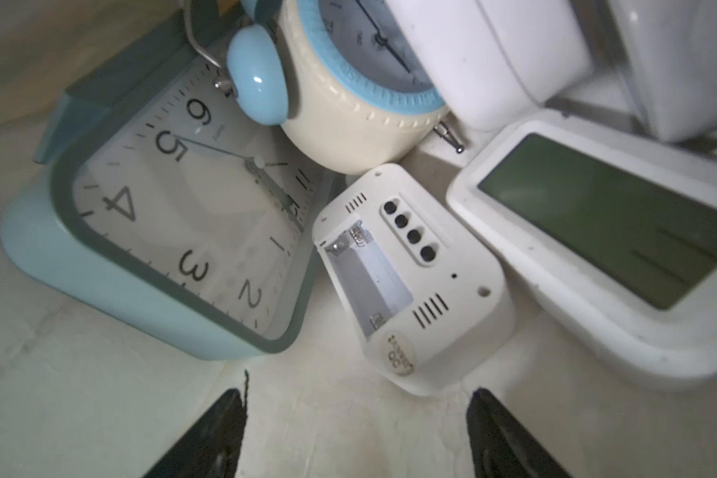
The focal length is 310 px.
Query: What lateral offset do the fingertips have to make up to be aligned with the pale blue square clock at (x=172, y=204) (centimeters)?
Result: Left 6.4 cm
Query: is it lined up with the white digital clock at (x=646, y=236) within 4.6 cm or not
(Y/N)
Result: N
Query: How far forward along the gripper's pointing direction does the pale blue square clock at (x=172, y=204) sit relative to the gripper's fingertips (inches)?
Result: 1.4 in
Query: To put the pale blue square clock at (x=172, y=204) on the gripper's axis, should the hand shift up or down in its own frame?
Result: Up
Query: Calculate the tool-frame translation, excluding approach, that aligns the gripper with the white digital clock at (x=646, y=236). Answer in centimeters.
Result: Right 7.3 cm / up 5.2 cm
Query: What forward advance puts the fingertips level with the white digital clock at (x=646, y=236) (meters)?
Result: 0.008 m
